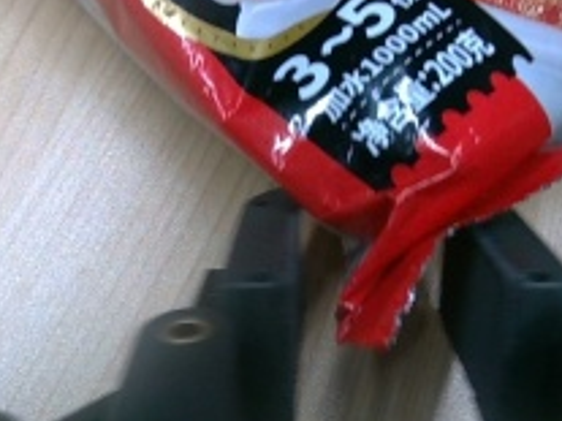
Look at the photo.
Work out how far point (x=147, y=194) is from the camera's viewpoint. 118 mm.
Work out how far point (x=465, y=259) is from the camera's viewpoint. 87 mm.
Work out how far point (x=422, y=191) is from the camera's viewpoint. 78 mm.
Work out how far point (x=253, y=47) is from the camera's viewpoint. 86 mm.
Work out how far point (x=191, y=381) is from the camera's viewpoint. 64 mm.
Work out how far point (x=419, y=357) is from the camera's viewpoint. 105 mm.
